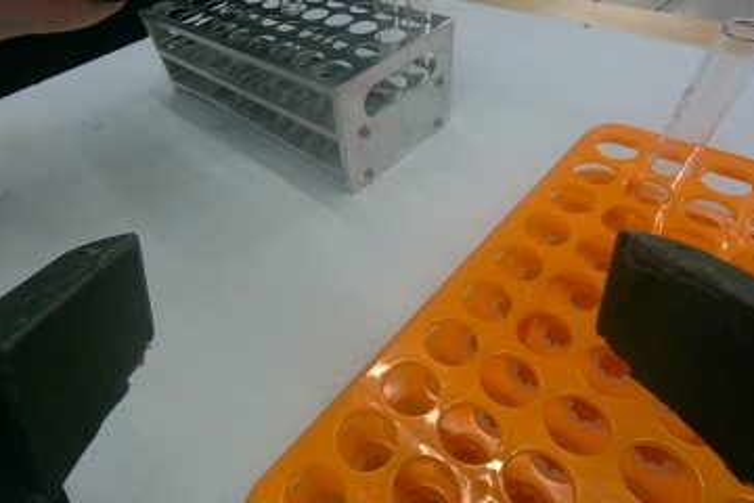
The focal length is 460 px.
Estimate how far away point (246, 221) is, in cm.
29.0
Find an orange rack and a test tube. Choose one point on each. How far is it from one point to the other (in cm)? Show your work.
Orange rack: pixel (493, 411), depth ≈ 14.0 cm
Test tube: pixel (740, 47), depth ≈ 14.3 cm
Offset across the image ≈ 13.9 cm
Depth offset = 14.3 − 14.0 = 0.3 cm
Distance = √(offset across the image² + depth offset²) = √(13.9² + 0.3²) = 13.9 cm
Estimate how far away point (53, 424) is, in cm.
6.2
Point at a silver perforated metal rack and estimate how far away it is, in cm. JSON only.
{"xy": [327, 70], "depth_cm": 25.7}
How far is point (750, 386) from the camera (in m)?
0.060
